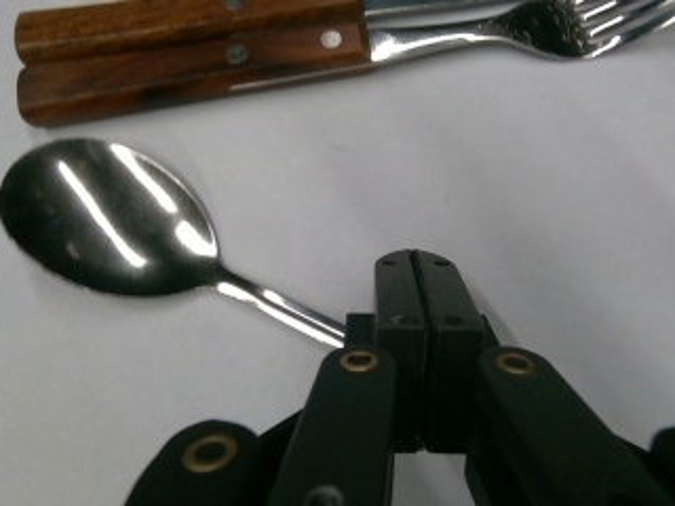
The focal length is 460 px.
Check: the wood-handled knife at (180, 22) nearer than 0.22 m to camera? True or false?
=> True
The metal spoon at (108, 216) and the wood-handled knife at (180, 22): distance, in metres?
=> About 0.059 m
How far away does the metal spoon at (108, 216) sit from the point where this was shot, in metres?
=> About 0.113 m
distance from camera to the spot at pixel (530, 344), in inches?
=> About 4.1 in
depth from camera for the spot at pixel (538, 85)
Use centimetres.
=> About 12.8 cm
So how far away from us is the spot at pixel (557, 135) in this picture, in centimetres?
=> About 12.2 cm
